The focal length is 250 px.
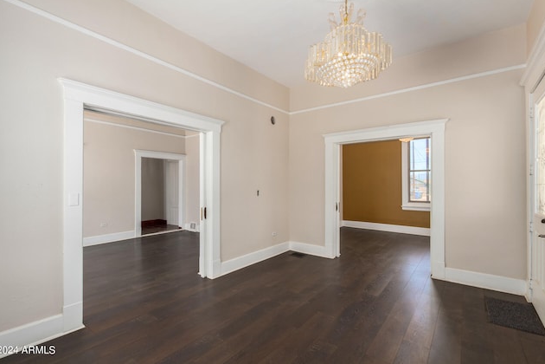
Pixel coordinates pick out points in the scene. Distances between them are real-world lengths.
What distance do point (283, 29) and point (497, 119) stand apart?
9.72 feet

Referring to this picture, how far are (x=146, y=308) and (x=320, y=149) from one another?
3648mm

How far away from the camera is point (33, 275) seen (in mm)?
2165

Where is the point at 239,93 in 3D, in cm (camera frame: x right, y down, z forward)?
(-54, -145, 415)

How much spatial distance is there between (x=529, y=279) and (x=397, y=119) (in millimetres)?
2565

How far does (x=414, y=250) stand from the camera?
510 centimetres

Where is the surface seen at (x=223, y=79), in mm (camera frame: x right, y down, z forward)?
(-747, -1567, 3891)

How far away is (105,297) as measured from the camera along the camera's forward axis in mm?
3041

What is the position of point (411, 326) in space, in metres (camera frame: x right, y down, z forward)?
(1.32, 1.37, 2.44)

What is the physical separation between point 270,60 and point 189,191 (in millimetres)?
4683

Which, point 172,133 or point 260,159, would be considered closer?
point 260,159

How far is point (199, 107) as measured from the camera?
3.55m

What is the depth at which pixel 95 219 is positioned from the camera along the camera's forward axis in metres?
5.76

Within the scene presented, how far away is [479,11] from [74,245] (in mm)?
4938

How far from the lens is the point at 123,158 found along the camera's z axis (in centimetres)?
626

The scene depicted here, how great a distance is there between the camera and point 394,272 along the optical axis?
12.8 feet

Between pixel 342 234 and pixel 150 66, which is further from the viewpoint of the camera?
pixel 342 234

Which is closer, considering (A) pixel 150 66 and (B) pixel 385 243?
(A) pixel 150 66

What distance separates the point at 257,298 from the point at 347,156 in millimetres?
6158

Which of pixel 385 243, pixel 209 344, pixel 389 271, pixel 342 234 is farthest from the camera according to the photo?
pixel 342 234

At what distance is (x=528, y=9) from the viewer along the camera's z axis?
9.36 ft

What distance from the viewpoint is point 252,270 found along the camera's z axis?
399cm

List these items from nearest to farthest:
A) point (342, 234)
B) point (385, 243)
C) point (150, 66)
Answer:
point (150, 66)
point (385, 243)
point (342, 234)
